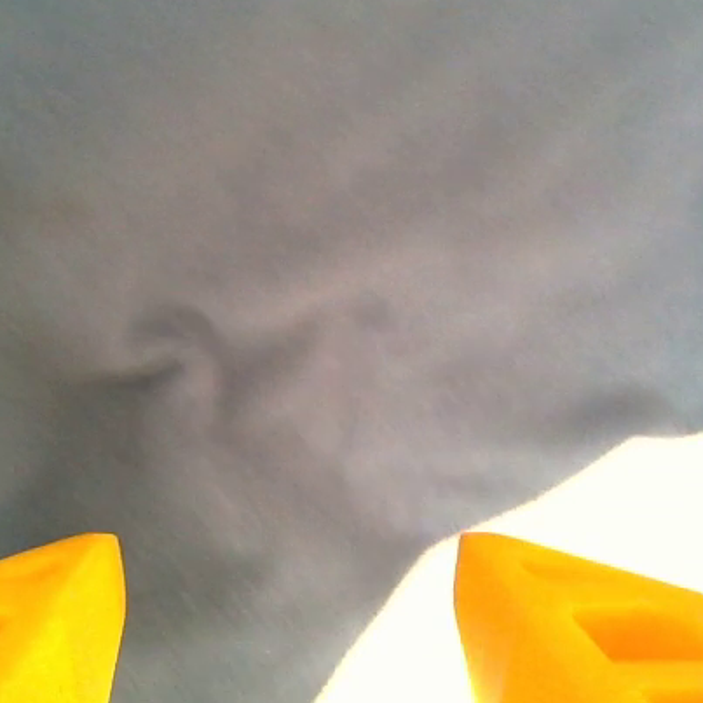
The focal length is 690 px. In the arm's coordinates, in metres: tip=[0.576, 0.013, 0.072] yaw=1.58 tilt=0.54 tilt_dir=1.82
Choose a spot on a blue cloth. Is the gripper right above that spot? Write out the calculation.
Blue cloth: pixel (260, 204)
Going straight down, the gripper lands at: (169, 433)
Gap right in the picture ≈ 0.019 m
Gap up in the picture ≈ 0.041 m
Picture right, in the arm's axes = (cos(yaw), sin(yaw)) = (cos(1.58), sin(1.58)) = (-0.009, 1.000)
Picture up, in the arm's axes = (-sin(yaw), cos(yaw)) = (-1.000, -0.009)
Move = gap right × picture right + gap up × picture up = 0.019 × (-0.009, 1.000) + 0.041 × (-1.000, -0.009) = (-0.041, 0.019) m
New position = tip + move = (0.576, 0.013) + (-0.041, 0.019) = (0.535, 0.032) m
Distance to move = √((-0.041)² + 0.019²) = 0.045 m
Lined up (within 0.02 m)? 0.045 ≥ 0.02, so no
